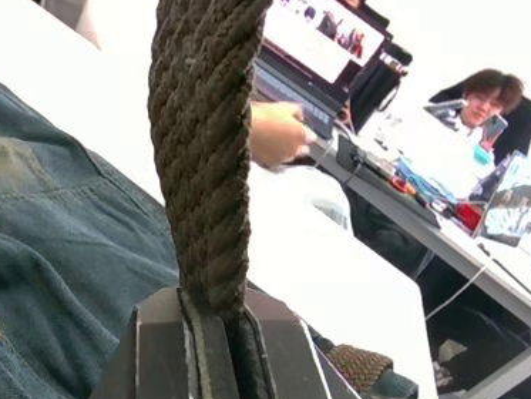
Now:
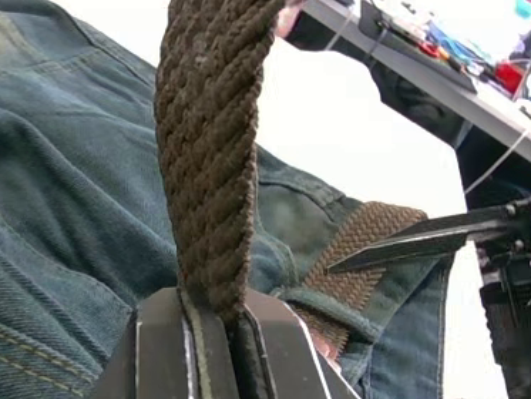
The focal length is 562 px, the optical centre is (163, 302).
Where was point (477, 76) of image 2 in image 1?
[441, 212]
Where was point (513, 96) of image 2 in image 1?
[472, 233]
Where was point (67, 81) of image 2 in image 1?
[76, 209]
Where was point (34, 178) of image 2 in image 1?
[43, 306]
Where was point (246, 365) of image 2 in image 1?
on the gripper
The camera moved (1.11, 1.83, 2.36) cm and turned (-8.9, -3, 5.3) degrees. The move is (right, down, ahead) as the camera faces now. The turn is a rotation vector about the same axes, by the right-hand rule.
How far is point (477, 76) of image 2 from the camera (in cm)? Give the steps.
In image 1: (441, 212)
Lens distortion: too large to triangulate
Depth by eye: about 124.1 cm
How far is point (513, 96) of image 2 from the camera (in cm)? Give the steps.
In image 1: (472, 233)
Lens distortion: too large to triangulate
Depth by eye: about 125.7 cm
